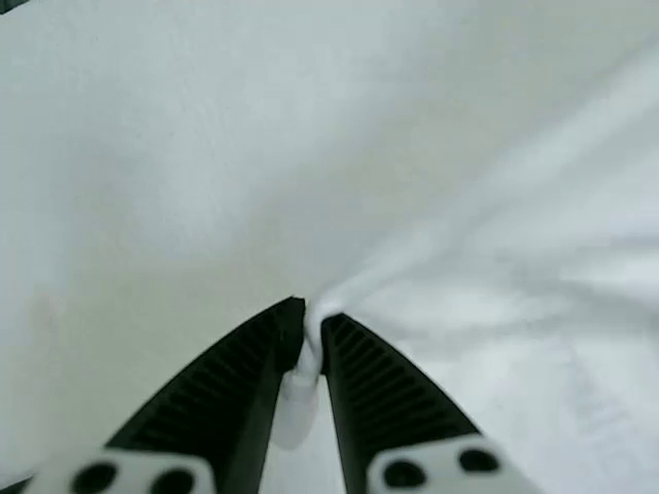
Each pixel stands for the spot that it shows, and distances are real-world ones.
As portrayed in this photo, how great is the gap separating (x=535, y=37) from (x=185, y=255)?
6.57 inches

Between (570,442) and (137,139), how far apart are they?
0.217m

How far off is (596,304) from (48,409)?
243 millimetres

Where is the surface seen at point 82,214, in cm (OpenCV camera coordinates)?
(-11.2, -1.3, 22.2)

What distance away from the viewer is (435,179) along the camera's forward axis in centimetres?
18.5

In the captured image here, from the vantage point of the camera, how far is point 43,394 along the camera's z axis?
0.227 metres

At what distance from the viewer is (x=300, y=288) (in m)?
0.196

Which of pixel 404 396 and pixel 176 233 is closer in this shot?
pixel 404 396

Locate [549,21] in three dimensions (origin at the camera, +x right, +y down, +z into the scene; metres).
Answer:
(0.086, -0.083, 0.176)

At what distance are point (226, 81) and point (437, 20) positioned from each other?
92 mm

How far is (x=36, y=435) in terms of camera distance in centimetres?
22.8

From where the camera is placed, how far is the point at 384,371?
0.338 ft

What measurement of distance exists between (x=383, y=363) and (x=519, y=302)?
0.089 meters

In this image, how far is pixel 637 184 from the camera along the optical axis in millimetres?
161

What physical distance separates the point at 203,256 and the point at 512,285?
127mm

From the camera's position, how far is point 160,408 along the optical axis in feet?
0.292

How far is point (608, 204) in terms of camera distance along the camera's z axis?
0.535 ft

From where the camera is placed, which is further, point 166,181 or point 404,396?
point 166,181

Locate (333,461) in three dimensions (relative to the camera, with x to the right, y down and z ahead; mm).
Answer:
(6, 90, 193)

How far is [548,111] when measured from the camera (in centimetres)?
17.8
